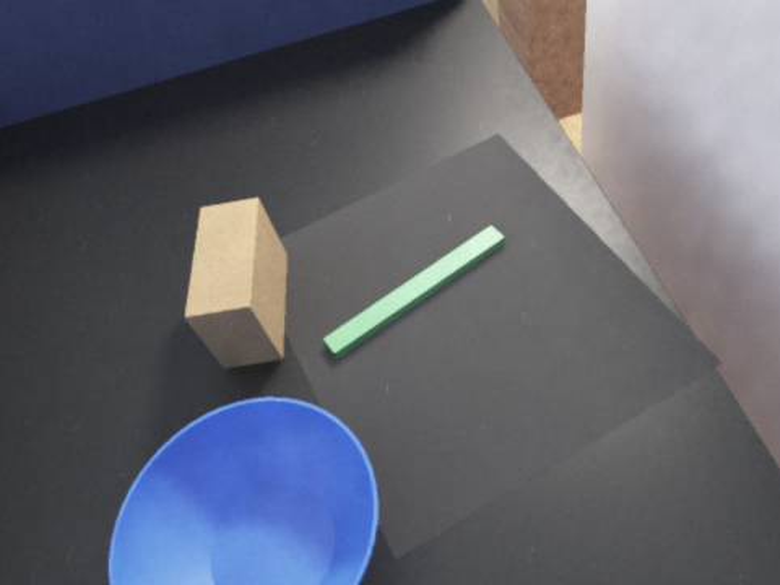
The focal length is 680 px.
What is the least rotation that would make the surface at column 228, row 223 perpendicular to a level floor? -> Roughly 90 degrees
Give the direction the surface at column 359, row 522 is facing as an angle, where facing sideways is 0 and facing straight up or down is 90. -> Roughly 39 degrees
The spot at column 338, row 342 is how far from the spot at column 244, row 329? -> Roughly 11.1cm
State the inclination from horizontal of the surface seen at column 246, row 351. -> Roughly 90 degrees
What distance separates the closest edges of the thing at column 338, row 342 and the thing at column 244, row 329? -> Roughly 5.3cm
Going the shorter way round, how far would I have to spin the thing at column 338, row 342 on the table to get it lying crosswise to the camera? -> Roughly 34 degrees
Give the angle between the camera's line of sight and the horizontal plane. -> Roughly 52 degrees
